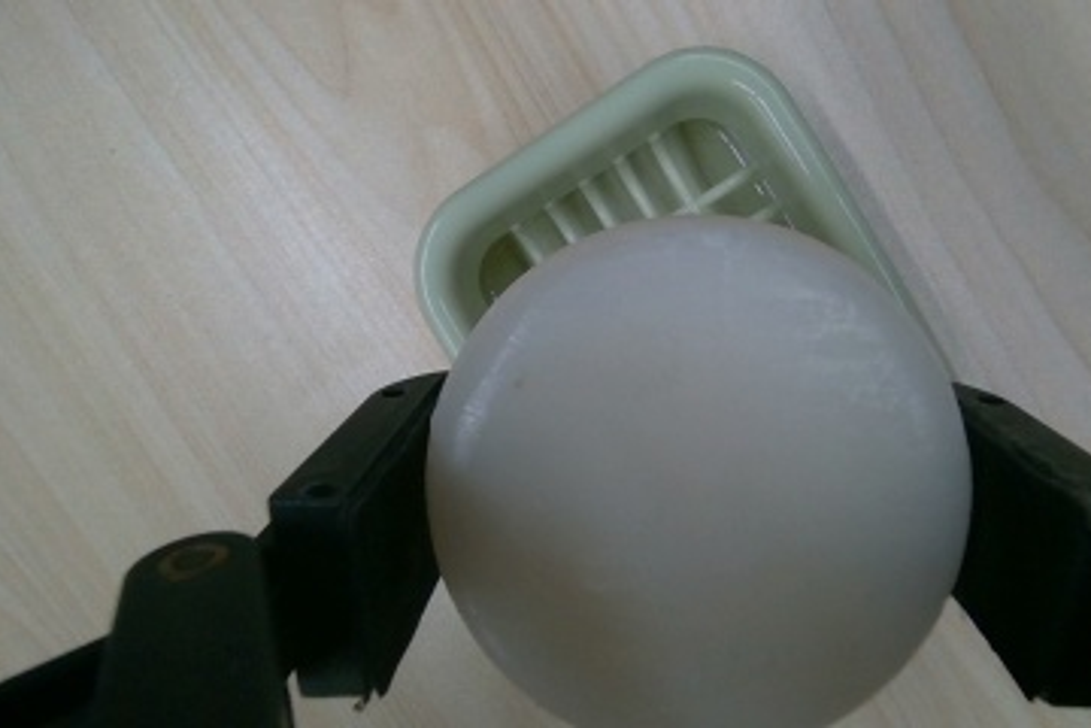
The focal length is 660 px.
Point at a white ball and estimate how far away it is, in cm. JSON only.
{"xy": [701, 492], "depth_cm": 7.3}
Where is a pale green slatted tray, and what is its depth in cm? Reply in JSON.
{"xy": [692, 144], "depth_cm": 13.6}
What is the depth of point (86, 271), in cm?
17.2
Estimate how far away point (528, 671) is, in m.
0.079
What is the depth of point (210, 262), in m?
0.169
